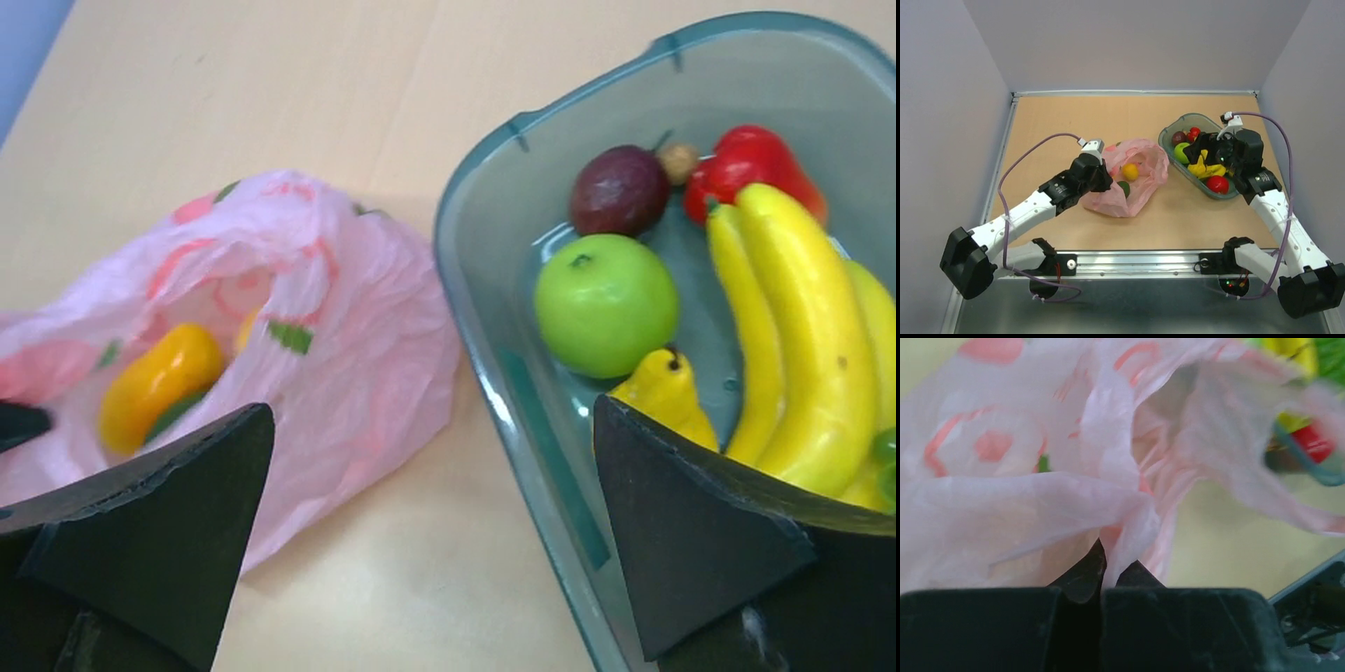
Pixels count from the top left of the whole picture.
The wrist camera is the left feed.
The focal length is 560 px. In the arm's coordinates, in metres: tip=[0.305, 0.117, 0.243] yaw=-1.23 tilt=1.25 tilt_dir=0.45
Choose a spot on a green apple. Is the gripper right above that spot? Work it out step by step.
Green apple: pixel (605, 301)
Going straight down, the gripper lands at: (530, 471)
Error right in the picture ~ 0.045 m
Error up in the picture ~ 0.085 m
Picture right, in the arm's axes = (cos(yaw), sin(yaw)) = (cos(-1.23), sin(-1.23)) = (0.334, -0.942)
Picture up, in the arm's axes = (-sin(yaw), cos(yaw)) = (0.942, 0.334)
Move = error right * picture right + error up * picture up = 0.045 * (0.334, -0.942) + 0.085 * (0.942, 0.334) = (0.095, -0.014) m
Goal = tip + move = (0.305, 0.117) + (0.095, -0.014) = (0.400, 0.103) m
Length of the move = sqrt(0.095**2 + (-0.014)**2) = 0.096 m
Lined up (within 0.02 m)? 0.096 >= 0.02, so no
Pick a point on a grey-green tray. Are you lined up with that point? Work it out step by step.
Grey-green tray: pixel (476, 330)
Going straight down, the gripper lands at: (530, 471)
Error right in the picture ~ -0.025 m
Error up in the picture ~ 0.077 m
Picture right, in the arm's axes = (cos(yaw), sin(yaw)) = (cos(-1.23), sin(-1.23)) = (0.334, -0.942)
Picture up, in the arm's axes = (-sin(yaw), cos(yaw)) = (0.942, 0.334)
Move = error right * picture right + error up * picture up = -0.025 * (0.334, -0.942) + 0.077 * (0.942, 0.334) = (0.064, 0.049) m
Goal = tip + move = (0.305, 0.117) + (0.064, 0.049) = (0.369, 0.166) m
Length of the move = sqrt(0.064**2 + 0.049**2) = 0.081 m
Lined up (within 0.02 m)? 0.081 >= 0.02, so no
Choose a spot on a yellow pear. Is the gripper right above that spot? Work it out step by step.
Yellow pear: pixel (657, 399)
Going straight down, the gripper lands at: (530, 471)
Error right in the picture ~ 0.064 m
Error up in the picture ~ 0.030 m
Picture right, in the arm's axes = (cos(yaw), sin(yaw)) = (cos(-1.23), sin(-1.23)) = (0.334, -0.942)
Picture up, in the arm's axes = (-sin(yaw), cos(yaw)) = (0.942, 0.334)
Move = error right * picture right + error up * picture up = 0.064 * (0.334, -0.942) + 0.030 * (0.942, 0.334) = (0.050, -0.050) m
Goal = tip + move = (0.305, 0.117) + (0.050, -0.050) = (0.355, 0.067) m
Length of the move = sqrt(0.050**2 + (-0.050)**2) = 0.071 m
Lined up (within 0.02 m)? 0.071 >= 0.02, so no
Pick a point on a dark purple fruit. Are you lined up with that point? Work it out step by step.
Dark purple fruit: pixel (616, 192)
Going straight down, the gripper lands at: (530, 471)
Error right in the picture ~ 0.058 m
Error up in the picture ~ 0.161 m
Picture right, in the arm's axes = (cos(yaw), sin(yaw)) = (cos(-1.23), sin(-1.23)) = (0.334, -0.942)
Picture up, in the arm's axes = (-sin(yaw), cos(yaw)) = (0.942, 0.334)
Move = error right * picture right + error up * picture up = 0.058 * (0.334, -0.942) + 0.161 * (0.942, 0.334) = (0.171, -0.001) m
Goal = tip + move = (0.305, 0.117) + (0.171, -0.001) = (0.476, 0.116) m
Length of the move = sqrt(0.171**2 + (-0.001)**2) = 0.171 m
Lined up (within 0.02 m)? 0.171 >= 0.02, so no
